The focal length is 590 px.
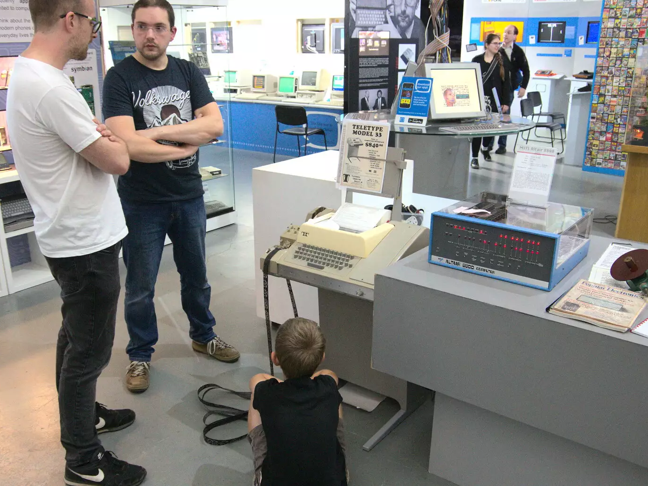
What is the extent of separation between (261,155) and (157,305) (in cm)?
537

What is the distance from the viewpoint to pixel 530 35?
8210 mm

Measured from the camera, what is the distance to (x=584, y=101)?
7517 millimetres

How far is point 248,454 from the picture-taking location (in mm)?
2326

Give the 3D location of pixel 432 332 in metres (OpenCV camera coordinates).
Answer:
(0.36, 0.30, 1.96)

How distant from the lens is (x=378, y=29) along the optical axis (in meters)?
4.19

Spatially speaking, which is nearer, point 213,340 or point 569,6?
point 213,340

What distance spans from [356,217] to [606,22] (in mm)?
5863

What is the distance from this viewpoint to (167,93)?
2.54 metres

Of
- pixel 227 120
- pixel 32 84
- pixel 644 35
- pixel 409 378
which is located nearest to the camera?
pixel 32 84

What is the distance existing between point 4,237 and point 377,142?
8.77 ft

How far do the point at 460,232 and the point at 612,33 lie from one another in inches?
235

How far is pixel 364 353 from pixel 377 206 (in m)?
0.74

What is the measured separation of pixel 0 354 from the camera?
10.1ft

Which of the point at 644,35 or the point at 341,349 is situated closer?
the point at 341,349

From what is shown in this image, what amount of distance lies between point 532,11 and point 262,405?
26.0 feet

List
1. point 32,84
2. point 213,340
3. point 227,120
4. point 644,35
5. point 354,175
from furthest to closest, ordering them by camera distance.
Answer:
1. point 644,35
2. point 227,120
3. point 213,340
4. point 354,175
5. point 32,84

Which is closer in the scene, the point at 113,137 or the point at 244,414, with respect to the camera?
the point at 113,137

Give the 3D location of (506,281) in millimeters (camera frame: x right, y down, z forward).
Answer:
(605, 127, 1977)

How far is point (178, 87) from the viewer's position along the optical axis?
8.45ft

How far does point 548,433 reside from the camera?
193cm

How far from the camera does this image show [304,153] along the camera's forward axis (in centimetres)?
826

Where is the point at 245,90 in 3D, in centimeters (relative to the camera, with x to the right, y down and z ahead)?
(-124, -241, 927)
